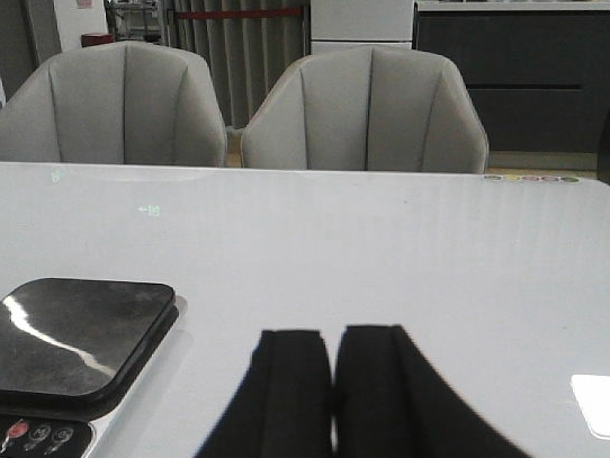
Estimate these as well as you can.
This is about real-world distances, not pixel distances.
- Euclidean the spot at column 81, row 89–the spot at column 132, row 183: 472 mm.
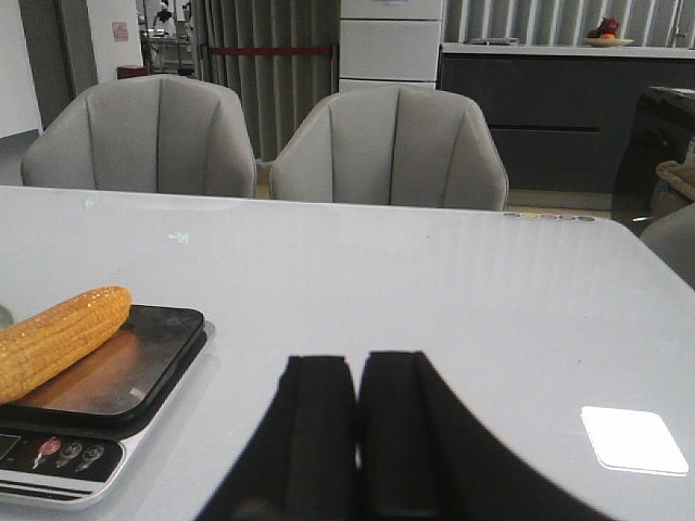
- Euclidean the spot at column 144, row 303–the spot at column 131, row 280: 63 mm.
